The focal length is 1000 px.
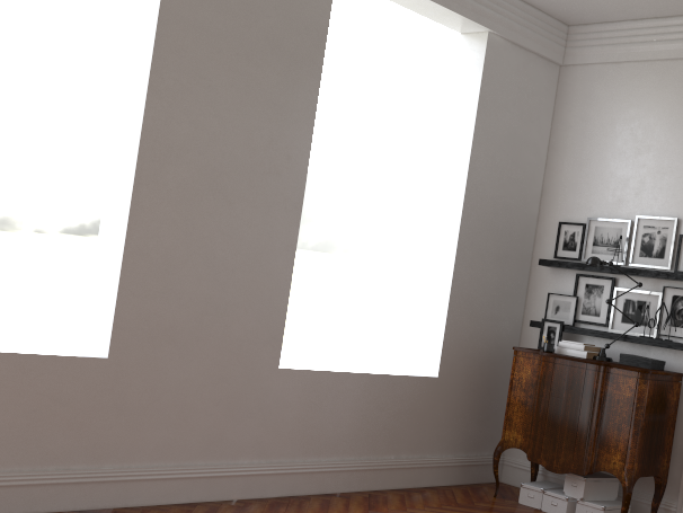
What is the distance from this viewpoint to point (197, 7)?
240 inches

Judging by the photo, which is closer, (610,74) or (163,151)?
(163,151)

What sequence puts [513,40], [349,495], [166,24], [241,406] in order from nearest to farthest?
[166,24], [241,406], [349,495], [513,40]

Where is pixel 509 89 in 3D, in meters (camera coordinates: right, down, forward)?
(1.38, -1.37, 8.18)

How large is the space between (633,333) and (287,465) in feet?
9.61

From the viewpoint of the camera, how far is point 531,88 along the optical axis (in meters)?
8.37

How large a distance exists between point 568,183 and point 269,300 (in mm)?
3107

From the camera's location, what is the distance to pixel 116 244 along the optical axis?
5.95m

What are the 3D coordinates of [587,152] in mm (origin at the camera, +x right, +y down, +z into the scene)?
(2070, -875, 8303)

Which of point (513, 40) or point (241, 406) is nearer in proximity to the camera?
point (241, 406)

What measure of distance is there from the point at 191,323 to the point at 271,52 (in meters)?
1.79

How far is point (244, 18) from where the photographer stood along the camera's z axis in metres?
6.34

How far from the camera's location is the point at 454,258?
7.89 metres

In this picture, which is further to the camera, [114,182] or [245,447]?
[245,447]

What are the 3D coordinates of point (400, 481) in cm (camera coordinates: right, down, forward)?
(45, 174, 764)

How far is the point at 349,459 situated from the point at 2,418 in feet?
8.69

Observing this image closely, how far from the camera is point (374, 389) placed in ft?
24.2

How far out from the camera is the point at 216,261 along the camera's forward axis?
20.8ft

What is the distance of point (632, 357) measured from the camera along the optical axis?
7338 mm

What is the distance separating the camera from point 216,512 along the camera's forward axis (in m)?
6.16

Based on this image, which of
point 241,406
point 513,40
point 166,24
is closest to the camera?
point 166,24

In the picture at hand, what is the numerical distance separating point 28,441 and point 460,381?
3628 mm

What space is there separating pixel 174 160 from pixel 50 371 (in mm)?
1414
